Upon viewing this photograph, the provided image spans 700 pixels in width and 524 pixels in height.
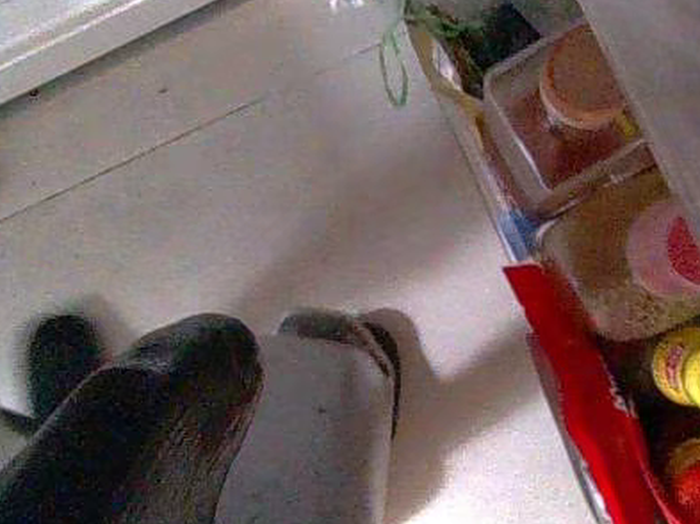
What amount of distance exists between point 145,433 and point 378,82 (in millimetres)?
578

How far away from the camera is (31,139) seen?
2.193 feet

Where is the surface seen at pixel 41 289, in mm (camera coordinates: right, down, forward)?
(-271, 25, 671)

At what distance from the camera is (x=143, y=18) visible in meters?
0.61

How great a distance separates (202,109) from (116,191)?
0.10 metres

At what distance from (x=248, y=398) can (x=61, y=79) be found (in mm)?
634

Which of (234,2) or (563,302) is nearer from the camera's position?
(563,302)

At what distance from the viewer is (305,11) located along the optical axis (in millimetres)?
628

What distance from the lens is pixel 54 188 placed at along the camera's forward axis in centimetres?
66.8

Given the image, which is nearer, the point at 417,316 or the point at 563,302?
the point at 563,302

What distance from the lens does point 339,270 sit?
63.1cm

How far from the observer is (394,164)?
622mm

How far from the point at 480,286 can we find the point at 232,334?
0.53m

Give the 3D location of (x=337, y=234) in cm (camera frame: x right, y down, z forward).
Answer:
(-0.9, -2.4, 63.1)

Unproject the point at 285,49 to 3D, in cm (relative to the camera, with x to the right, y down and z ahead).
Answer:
(-5.3, -18.2, 63.3)

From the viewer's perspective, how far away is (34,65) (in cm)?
61.0

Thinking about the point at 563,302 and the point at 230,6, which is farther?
the point at 230,6

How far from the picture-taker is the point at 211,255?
2.130ft

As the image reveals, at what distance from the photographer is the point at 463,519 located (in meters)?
0.61

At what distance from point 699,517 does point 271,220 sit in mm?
421

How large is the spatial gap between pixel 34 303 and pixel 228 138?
0.23 metres
